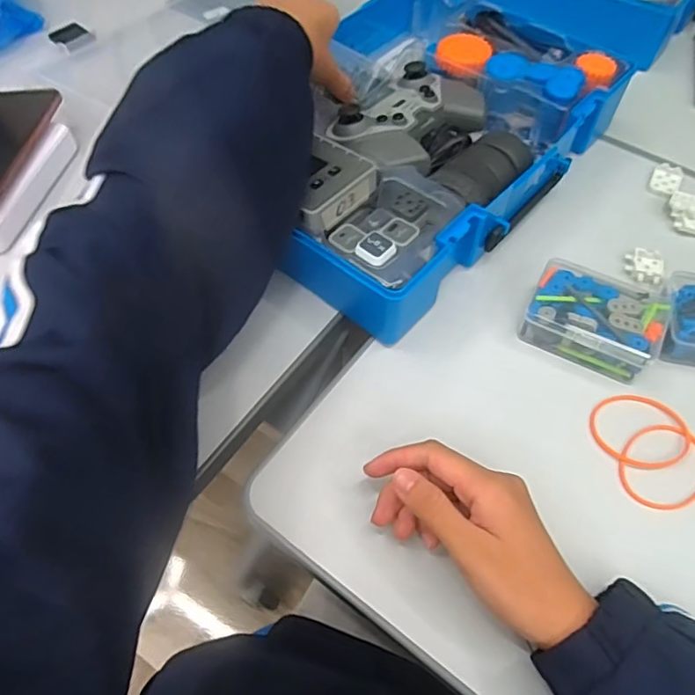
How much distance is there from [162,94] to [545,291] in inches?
11.79

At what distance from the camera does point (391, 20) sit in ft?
2.025

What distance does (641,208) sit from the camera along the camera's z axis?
1.656 feet

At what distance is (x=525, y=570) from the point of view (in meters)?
0.286

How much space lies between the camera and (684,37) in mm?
648

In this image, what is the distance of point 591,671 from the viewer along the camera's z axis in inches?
10.67

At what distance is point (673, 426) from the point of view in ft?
1.277

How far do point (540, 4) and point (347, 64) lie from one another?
0.261 meters

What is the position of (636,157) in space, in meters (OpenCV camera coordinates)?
(0.277, -0.182, 0.531)

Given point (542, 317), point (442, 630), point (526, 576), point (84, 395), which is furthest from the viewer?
point (542, 317)

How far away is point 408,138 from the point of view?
0.458 metres

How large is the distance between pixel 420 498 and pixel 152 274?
18.6 centimetres

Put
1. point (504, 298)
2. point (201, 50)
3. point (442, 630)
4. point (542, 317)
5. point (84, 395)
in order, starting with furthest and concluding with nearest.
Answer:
1. point (504, 298)
2. point (542, 317)
3. point (201, 50)
4. point (442, 630)
5. point (84, 395)

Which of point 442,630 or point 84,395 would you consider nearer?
point 84,395

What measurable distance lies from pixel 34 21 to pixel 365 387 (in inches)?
24.19

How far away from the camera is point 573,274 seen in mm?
424

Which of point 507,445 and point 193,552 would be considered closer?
point 507,445

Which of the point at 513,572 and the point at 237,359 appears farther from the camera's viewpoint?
the point at 237,359

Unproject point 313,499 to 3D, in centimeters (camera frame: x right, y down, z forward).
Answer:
(-2.3, 10.1, 36.9)

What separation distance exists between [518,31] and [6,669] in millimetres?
618

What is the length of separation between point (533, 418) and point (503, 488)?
12.0cm

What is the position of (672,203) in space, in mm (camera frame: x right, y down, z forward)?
(283, -125, 482)

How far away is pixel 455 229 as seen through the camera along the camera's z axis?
40.6 cm
